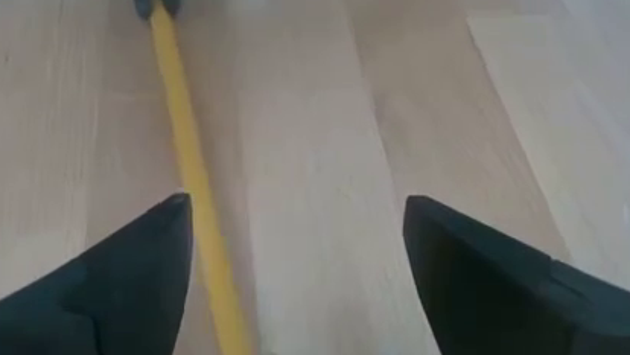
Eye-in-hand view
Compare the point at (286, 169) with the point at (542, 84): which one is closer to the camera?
point at (286, 169)

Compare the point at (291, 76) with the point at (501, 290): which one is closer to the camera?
point at (501, 290)

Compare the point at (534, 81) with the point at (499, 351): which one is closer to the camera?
point at (499, 351)

